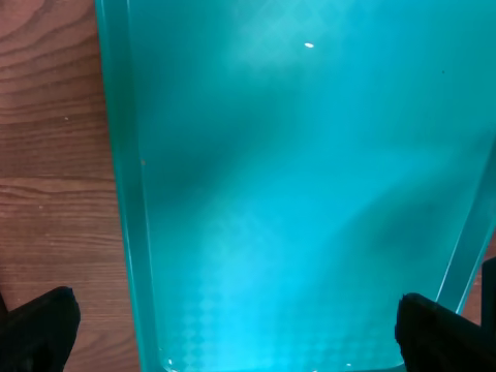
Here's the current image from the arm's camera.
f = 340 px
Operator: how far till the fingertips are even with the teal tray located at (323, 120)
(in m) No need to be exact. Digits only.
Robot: 0.17
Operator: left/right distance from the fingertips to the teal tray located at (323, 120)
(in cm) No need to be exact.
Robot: 6 to the right
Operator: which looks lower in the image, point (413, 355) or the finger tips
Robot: point (413, 355)
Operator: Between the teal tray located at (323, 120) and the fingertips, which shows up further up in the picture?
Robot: the teal tray located at (323, 120)
